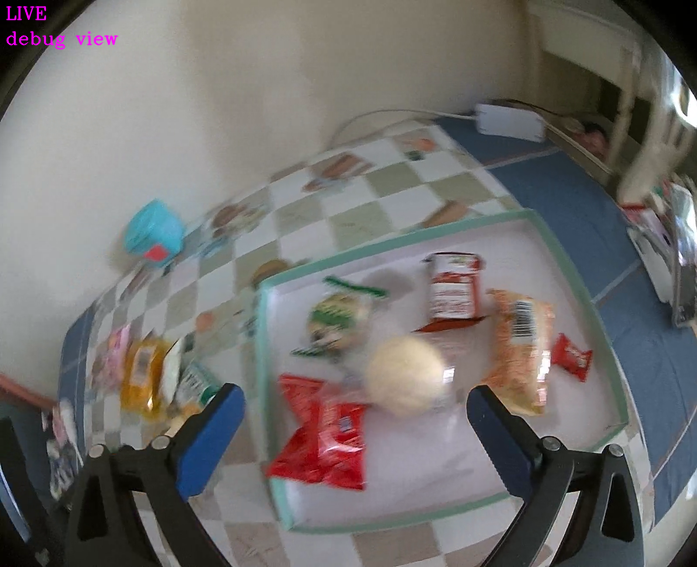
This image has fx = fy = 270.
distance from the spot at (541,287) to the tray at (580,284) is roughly 4.2 centimeters
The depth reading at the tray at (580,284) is 17.7 centimeters.
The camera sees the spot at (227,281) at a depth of 31.2 centimeters.
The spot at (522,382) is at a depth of 15.3 centimeters.
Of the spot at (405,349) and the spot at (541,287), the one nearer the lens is the spot at (405,349).
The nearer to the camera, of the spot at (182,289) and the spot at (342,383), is the spot at (342,383).
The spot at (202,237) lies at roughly 37.7 centimeters from the camera.
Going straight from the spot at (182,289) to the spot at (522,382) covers 41.7 centimeters.
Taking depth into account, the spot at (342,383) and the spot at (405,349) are 6.6 centimeters apart.
